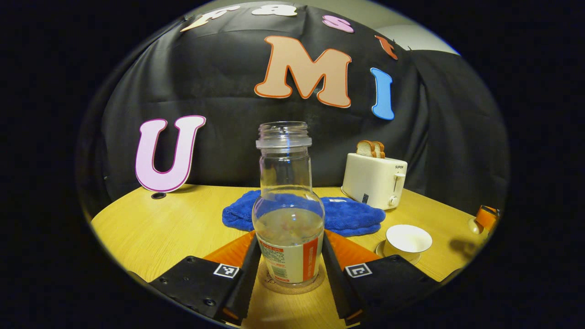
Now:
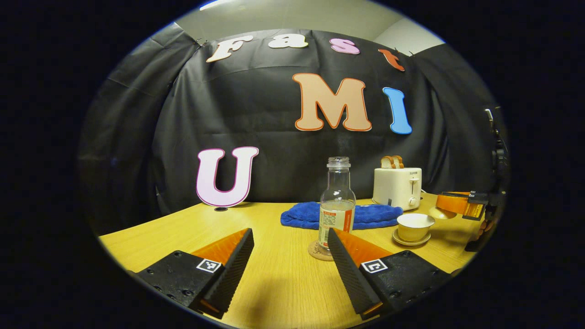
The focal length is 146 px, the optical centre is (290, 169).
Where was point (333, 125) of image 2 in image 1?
[304, 95]
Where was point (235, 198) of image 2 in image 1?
[174, 180]
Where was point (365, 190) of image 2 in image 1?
[333, 177]
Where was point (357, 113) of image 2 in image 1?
[336, 86]
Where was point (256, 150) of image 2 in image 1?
[202, 119]
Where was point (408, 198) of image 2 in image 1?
[389, 196]
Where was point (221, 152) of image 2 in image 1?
[163, 123]
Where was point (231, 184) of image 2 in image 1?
[170, 163]
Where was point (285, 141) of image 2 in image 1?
[239, 109]
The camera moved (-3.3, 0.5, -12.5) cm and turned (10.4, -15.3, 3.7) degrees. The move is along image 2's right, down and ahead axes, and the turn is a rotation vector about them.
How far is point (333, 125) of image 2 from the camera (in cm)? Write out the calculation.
Same point in image 1: (304, 95)
Lens distortion: too large to triangulate
Depth by eye: about 58.1 cm
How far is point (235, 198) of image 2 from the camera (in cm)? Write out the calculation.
Same point in image 1: (174, 180)
Lens distortion: too large to triangulate
Depth by eye: about 55.2 cm
